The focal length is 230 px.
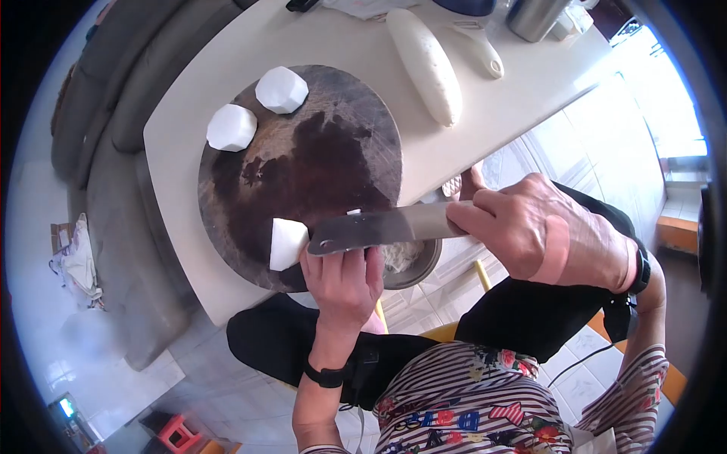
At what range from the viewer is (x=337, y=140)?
25.4 centimetres

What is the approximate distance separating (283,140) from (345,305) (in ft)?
0.707

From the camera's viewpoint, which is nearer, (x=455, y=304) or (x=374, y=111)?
(x=374, y=111)

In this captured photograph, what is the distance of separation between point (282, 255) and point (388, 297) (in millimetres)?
618

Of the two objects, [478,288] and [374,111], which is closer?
[374,111]

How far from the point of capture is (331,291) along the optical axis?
0.738 feet

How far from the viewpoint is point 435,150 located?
271 mm

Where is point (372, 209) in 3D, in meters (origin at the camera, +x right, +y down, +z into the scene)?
(0.012, -0.033, 0.257)

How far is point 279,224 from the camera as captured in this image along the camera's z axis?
0.241m

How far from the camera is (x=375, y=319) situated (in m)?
0.648

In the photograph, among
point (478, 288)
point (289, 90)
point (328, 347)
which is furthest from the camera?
point (478, 288)

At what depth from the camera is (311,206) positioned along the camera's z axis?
27.3 cm

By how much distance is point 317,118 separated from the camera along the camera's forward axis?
254 millimetres

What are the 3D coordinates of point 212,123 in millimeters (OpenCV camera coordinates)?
(-203, -158, 239)

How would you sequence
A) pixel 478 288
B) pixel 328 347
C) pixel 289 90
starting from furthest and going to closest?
pixel 478 288
pixel 328 347
pixel 289 90

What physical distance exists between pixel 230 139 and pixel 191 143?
0.219m

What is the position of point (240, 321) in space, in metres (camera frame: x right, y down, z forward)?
(-0.210, 0.142, 0.347)

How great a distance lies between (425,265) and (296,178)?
546mm

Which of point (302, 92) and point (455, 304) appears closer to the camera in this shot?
point (302, 92)

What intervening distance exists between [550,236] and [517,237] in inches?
1.06

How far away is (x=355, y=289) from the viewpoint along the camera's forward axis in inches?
8.79

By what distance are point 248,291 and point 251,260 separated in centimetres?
9.2

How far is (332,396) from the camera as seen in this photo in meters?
0.292
